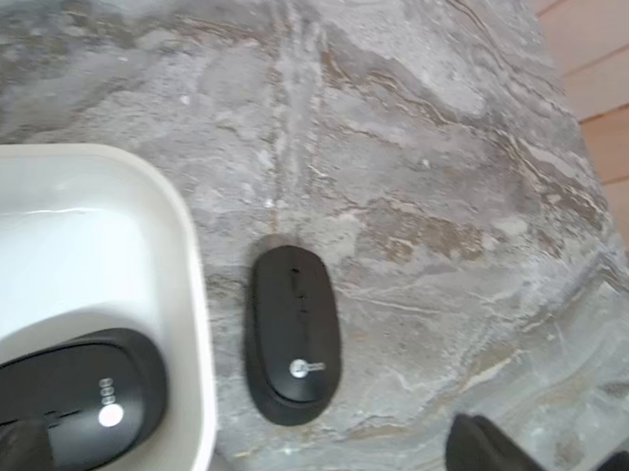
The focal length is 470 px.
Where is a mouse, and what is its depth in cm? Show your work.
Pixel: (294, 364)
Endpoints: (244, 335), (340, 335)
Span in the image = 340 - 244 = 96 px
Actual span ≈ 5.9 cm
Distance from the camera = focal length * actual span / span in the image = 470 * 5.9 / 96 = 28.9 cm
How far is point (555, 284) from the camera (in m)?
0.403
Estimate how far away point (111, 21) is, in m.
0.303
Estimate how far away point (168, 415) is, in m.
0.240
